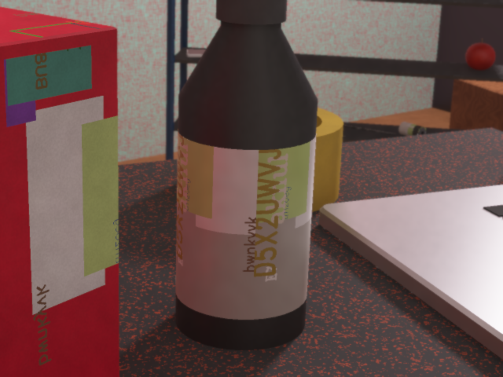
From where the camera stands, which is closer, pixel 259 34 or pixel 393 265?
pixel 259 34

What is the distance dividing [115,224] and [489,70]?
2.246m

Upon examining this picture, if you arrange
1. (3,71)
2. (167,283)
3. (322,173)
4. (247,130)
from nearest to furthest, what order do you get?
(3,71) → (247,130) → (167,283) → (322,173)

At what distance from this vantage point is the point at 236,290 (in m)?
0.436

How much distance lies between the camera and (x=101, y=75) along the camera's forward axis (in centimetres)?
34.6

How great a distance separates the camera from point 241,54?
0.416 m

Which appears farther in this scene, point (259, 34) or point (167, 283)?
point (167, 283)

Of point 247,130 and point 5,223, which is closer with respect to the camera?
point 5,223

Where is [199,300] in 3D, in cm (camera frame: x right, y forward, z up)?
(-2.3, 44.4, -4.9)

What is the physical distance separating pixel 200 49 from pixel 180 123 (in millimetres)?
2171

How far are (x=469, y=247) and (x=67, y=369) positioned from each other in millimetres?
257

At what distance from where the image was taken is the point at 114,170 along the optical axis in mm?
361

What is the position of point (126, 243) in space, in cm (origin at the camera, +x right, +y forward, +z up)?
(-6.9, 56.1, -3.1)

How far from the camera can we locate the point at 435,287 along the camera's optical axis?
0.489m

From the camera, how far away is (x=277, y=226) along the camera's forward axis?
430 mm

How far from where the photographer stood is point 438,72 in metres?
2.449

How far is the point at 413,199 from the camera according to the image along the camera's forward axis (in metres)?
0.614

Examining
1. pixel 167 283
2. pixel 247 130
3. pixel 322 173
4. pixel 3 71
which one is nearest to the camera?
pixel 3 71

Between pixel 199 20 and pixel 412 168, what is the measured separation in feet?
9.446

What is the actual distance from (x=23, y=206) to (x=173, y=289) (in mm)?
183

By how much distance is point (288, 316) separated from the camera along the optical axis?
44.9cm

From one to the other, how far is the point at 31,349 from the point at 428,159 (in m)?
0.452

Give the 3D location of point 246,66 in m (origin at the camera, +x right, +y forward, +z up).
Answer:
(-0.002, 0.415, 0.050)
